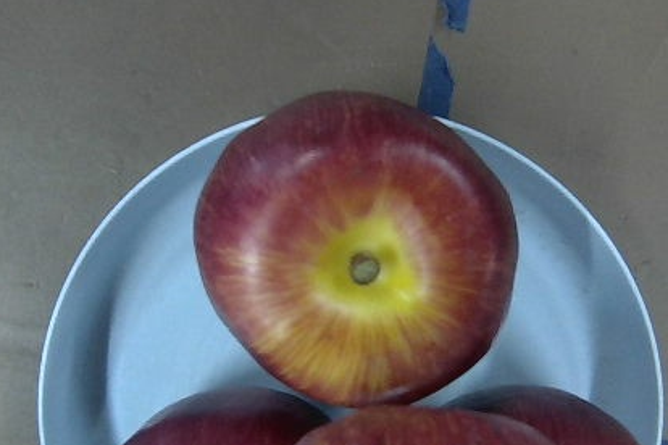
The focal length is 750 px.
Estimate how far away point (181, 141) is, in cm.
22.8
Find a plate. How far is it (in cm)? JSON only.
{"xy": [136, 342], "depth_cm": 23.1}
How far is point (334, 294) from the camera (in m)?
0.160
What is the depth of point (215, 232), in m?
0.163
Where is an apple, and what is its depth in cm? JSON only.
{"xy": [357, 231], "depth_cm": 15.8}
